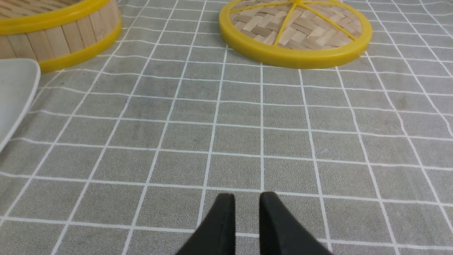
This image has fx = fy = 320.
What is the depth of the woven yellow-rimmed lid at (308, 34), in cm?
45.4
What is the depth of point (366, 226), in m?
0.249
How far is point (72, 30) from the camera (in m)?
0.381
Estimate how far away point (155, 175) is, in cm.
27.9
